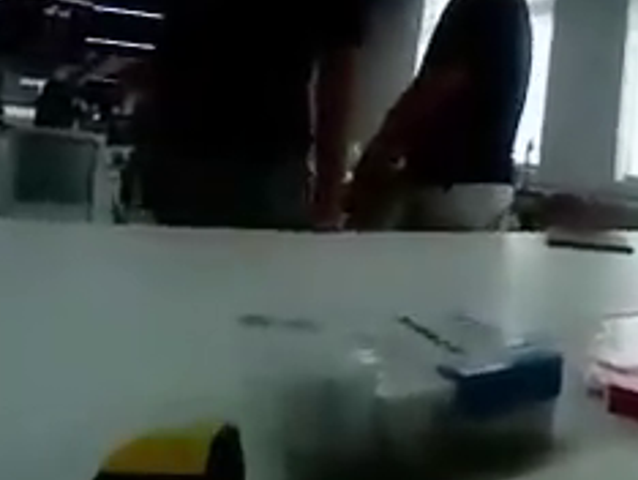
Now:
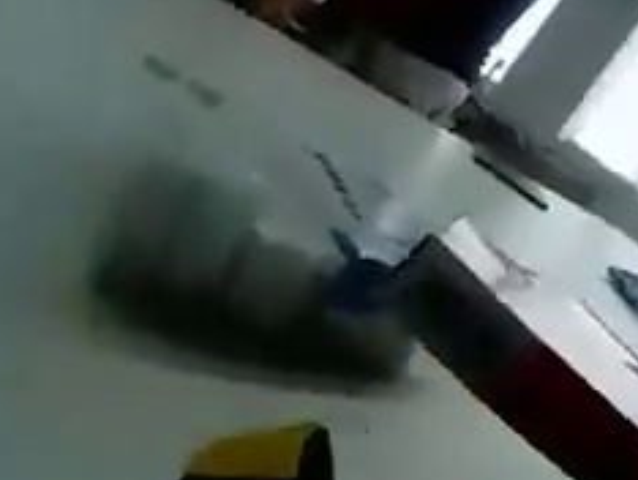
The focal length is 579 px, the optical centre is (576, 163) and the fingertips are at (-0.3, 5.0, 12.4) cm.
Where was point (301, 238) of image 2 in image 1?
[414, 385]
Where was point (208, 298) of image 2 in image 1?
[372, 461]
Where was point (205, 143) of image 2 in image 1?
[318, 355]
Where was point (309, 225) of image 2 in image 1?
[417, 372]
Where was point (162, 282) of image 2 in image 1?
[335, 468]
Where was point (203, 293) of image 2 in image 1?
[366, 460]
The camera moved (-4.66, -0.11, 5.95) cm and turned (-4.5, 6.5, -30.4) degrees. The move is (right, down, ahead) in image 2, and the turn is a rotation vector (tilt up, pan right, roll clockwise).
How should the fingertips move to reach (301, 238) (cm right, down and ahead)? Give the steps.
Same point in image 1: (414, 385)
Lens distortion: significant, but it mostly cancels in the depth
Corrected for the turn = (414, 385) rotated by (4.5, -6.5, 30.4) degrees = (265, 214)
Shift in x = 265 − 301 = -36 px
Pixels from centre = 265 − 576 = -311 px
Depth = (focal length × move right − pixels from centre × move ahead) / shift = (579 × (-4.66) − (-311) × 5.95) / (-36) = (-2698.14 − (-1850.45)) / (-36) = -847.69 / (-36) = 23.5 cm
Right of the camera ≈ -12.2 cm
Down from the camera ≈ 3.4 cm
Offset = (right, down, depth) − fingertips = (-12.2, 3.4, 23.5) − (-0.3, 5.0, 12.4) = (-11.9, -1.6, 11.1) cm
Would closing now pinch that exact spot? no
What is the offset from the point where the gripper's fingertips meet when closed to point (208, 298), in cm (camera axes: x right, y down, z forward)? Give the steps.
Same point in image 1: (372, 461)
Lens distortion: too large to triangulate
Estimated depth ≈ 20.5 cm
Right of the camera ≈ -15.6 cm
Down from the camera ≈ 5.8 cm
Offset = (right, down, depth) − fingertips = (-15.6, 5.8, 20.5) − (-0.3, 5.0, 12.4) = (-15.3, 0.8, 8.1) cm
Would closing now pinch that exact spot? no
